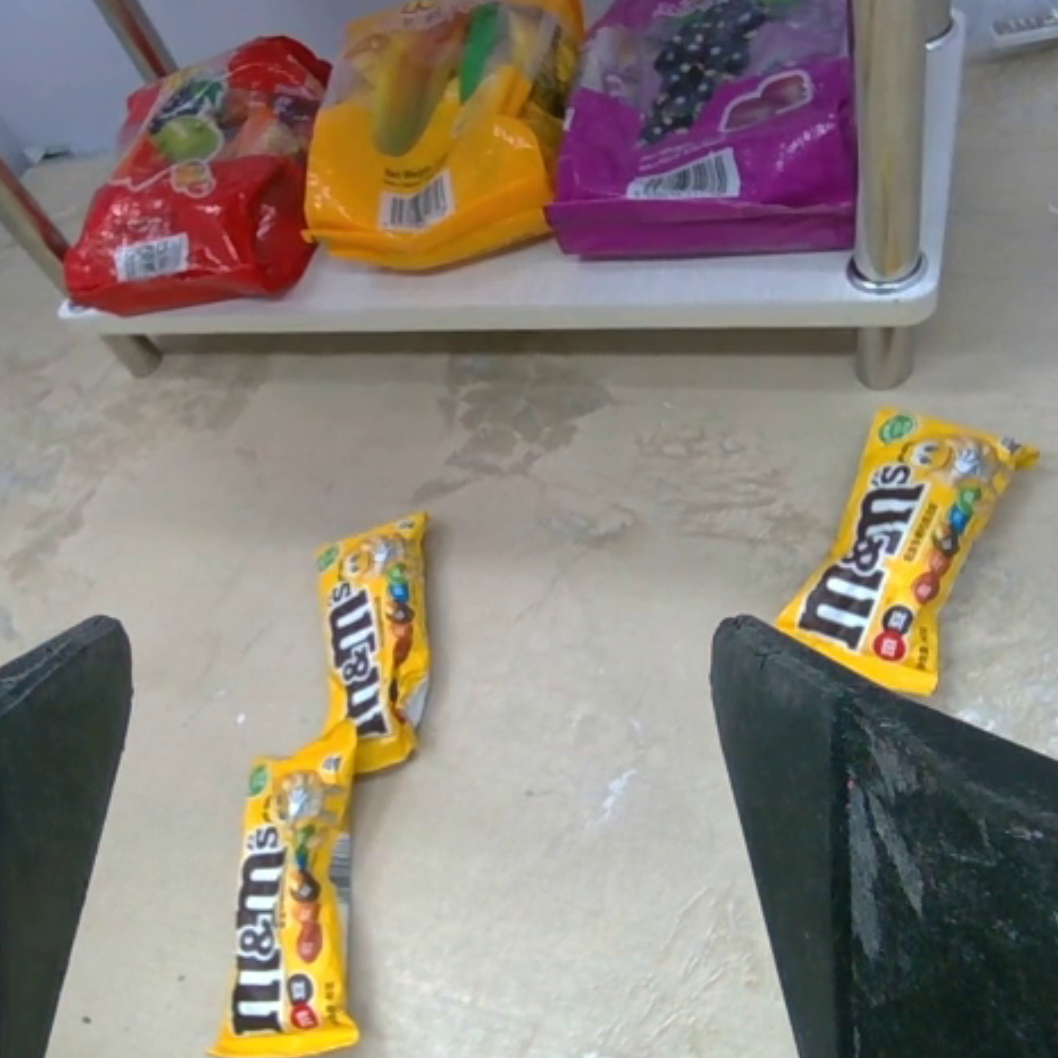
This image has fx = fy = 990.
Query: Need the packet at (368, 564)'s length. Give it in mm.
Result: about 117 mm
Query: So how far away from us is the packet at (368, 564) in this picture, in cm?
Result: about 47.2 cm
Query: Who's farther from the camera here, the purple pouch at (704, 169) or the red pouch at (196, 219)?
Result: the red pouch
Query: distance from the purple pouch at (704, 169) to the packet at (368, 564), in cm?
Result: about 23.0 cm
